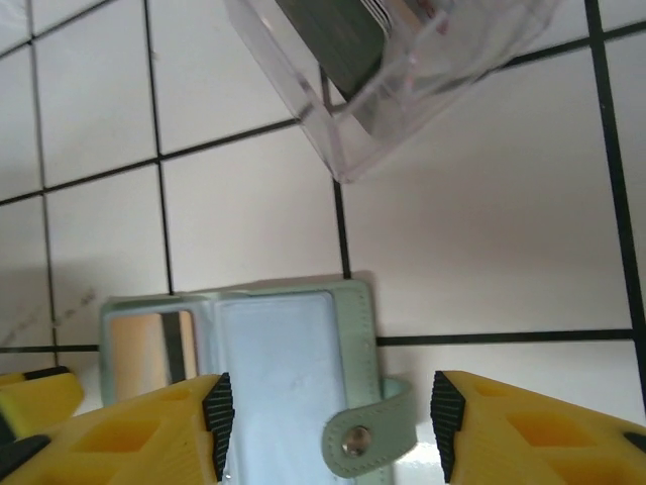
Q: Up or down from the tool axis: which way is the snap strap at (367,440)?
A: Down.
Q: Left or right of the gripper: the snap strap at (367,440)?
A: Right.
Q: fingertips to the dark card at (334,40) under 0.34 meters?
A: Yes.
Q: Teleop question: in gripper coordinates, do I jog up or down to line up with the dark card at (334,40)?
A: Up.
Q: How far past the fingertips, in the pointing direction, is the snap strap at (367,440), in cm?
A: Roughly 2.2 centimeters.
